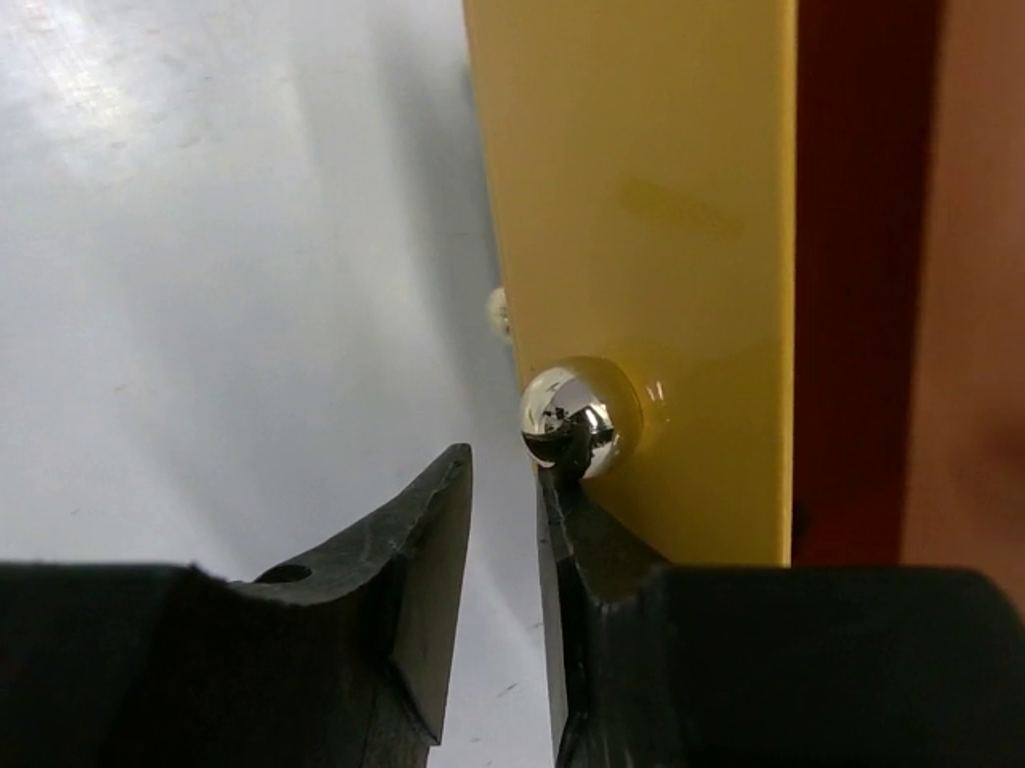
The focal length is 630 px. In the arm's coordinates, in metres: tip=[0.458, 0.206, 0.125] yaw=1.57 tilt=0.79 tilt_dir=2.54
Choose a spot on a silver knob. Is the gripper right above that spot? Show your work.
Silver knob: pixel (578, 407)
Spot straight below the gripper: (374, 372)
Error right in the image ≈ -0.005 m, ignoring height (the point only appears right of the landing spot because of the viewpoint)
Error up in the image ≈ 0.023 m, ignoring height (the point only appears below the landing spot because of the viewpoint)
Image right, in the arm's axes = (cos(yaw), sin(yaw)) = (cos(1.57), sin(1.57)) = (0.001, 1.000)
Image up, in the arm's axes = (-sin(yaw), cos(yaw)) = (-1.000, 0.001)
Move = error right × image right + error up × image up = -0.005 × (0.001, 1.000) + 0.023 × (-1.000, 0.001) = (-0.023, -0.005) m
Goal = tip + move = (0.458, 0.206) + (-0.023, -0.005) = (0.435, 0.201) m
Distance to move = √((-0.023)² + (-0.005)²) = 0.024 m
Lined up (within 0.02 m)? 0.024 ≥ 0.02, so no
